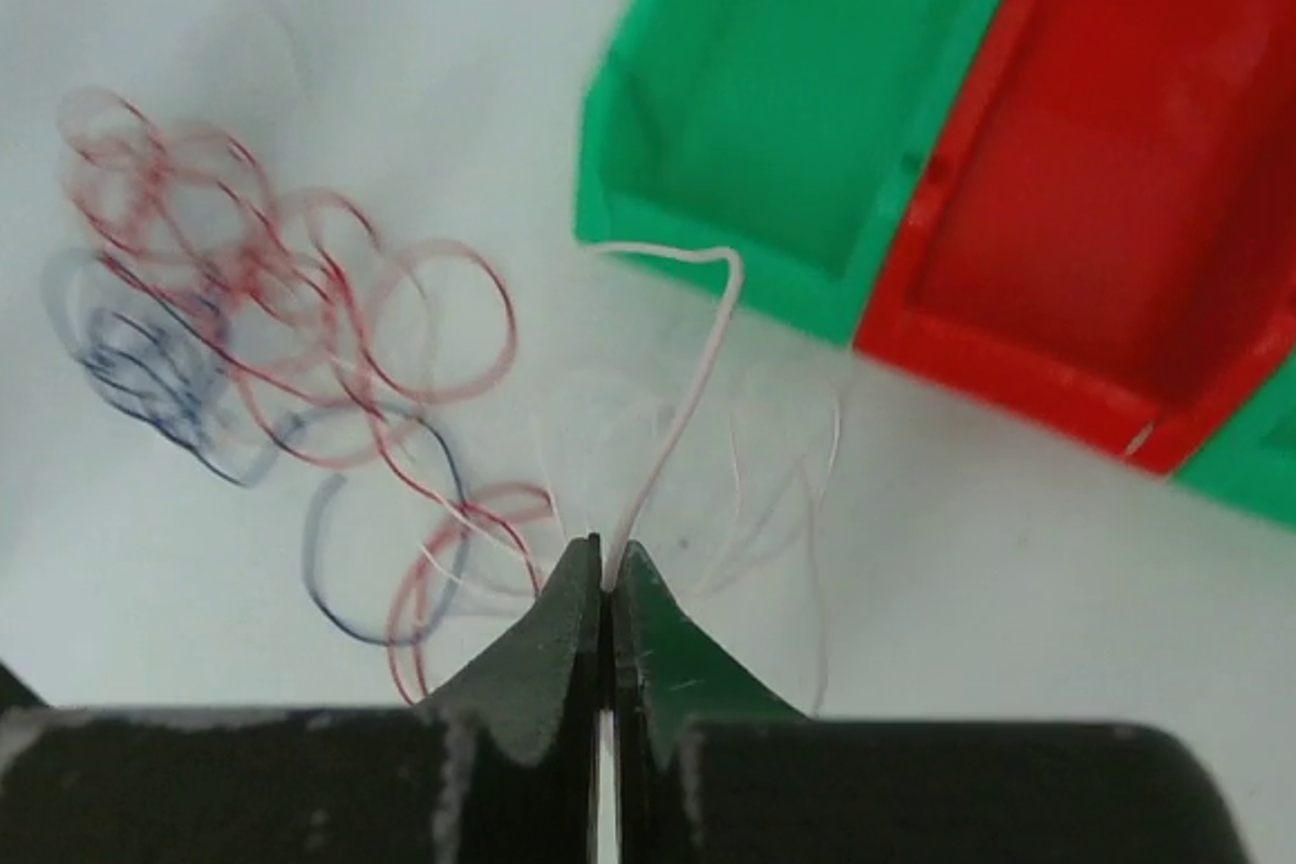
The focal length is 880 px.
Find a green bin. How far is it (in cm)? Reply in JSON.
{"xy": [791, 57], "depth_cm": 37.6}
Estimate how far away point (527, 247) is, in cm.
40.2
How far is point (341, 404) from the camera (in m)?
0.415
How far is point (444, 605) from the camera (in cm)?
39.5
